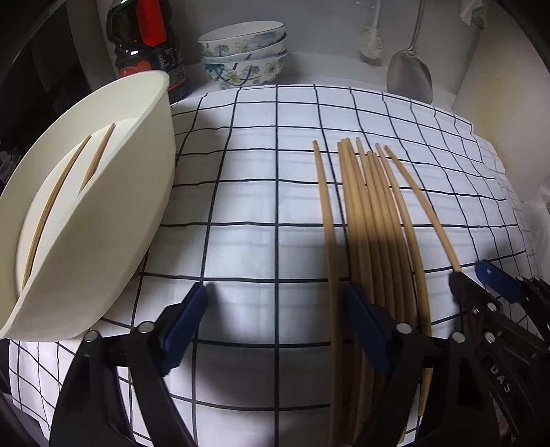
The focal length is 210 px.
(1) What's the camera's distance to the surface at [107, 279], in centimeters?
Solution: About 8.5 cm
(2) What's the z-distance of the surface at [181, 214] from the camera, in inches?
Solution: About 5.7 in
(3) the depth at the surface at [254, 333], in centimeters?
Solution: About 10.8 cm
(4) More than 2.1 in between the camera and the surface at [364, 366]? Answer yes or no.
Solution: Yes
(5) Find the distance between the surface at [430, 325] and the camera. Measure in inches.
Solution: About 4.0 in
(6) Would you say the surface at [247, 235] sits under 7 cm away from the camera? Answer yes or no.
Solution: No
